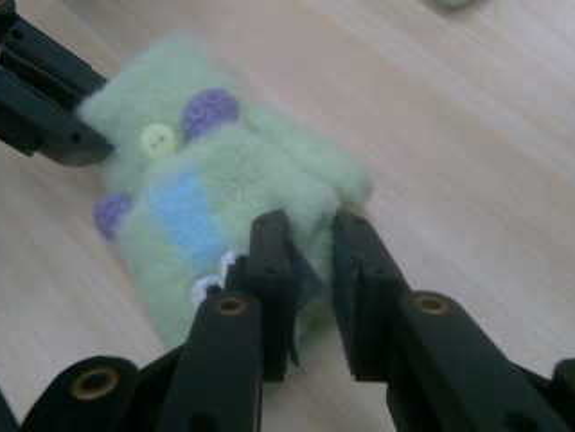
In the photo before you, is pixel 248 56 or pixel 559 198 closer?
pixel 559 198

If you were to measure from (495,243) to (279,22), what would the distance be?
5.08 inches

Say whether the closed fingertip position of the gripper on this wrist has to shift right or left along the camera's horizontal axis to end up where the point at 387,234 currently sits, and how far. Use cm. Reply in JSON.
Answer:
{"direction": "right", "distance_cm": 3.1}

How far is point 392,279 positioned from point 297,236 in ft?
0.09

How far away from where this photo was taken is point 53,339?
0.14 meters

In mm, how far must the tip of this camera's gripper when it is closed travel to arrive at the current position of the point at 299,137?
30

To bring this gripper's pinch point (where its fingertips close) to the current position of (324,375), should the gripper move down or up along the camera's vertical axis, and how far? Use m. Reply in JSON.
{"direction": "down", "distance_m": 0.044}

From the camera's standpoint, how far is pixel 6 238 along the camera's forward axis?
15.0 centimetres

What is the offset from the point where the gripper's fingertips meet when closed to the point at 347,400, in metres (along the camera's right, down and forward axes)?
(0.015, 0.051, 0.009)

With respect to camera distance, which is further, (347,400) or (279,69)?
(279,69)

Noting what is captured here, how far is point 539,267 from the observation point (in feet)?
0.43

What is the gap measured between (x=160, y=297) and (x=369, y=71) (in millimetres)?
124

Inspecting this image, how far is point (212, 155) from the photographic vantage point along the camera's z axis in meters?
0.12

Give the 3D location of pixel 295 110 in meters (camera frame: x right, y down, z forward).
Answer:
(0.003, -0.043, 0.160)

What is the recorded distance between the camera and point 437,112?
154mm

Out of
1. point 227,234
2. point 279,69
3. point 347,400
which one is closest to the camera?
point 227,234

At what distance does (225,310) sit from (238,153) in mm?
52

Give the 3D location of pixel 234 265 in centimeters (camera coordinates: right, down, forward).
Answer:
(-1.2, 1.1, 8.9)

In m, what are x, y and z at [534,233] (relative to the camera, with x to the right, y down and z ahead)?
(0.084, 0.006, 0.135)

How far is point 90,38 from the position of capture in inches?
7.22

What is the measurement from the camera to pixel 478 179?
5.65 inches

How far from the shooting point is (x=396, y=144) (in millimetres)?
151

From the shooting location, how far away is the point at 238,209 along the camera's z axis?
9.8cm

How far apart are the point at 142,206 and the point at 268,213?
47mm

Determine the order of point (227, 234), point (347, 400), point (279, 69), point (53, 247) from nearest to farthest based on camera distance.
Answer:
point (227, 234)
point (347, 400)
point (53, 247)
point (279, 69)

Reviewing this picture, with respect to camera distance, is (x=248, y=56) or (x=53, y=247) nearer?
(x=53, y=247)

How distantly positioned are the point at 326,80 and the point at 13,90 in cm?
11.3
